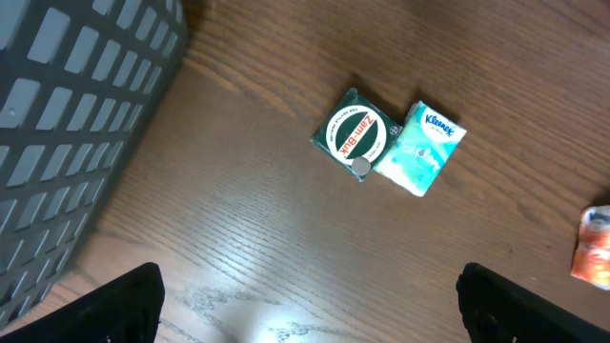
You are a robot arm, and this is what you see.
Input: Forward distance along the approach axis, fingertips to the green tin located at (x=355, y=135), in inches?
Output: 7.9 in.
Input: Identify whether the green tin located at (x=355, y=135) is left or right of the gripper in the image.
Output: Right.
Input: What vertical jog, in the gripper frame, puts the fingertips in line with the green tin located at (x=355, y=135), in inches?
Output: 0.9 in down.
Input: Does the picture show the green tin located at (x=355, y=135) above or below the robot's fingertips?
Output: Above.
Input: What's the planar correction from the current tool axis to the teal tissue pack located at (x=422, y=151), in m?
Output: 0.105 m right, then 0.034 m down.
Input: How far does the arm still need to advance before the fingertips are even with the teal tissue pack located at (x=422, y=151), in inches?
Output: 7.4 in.
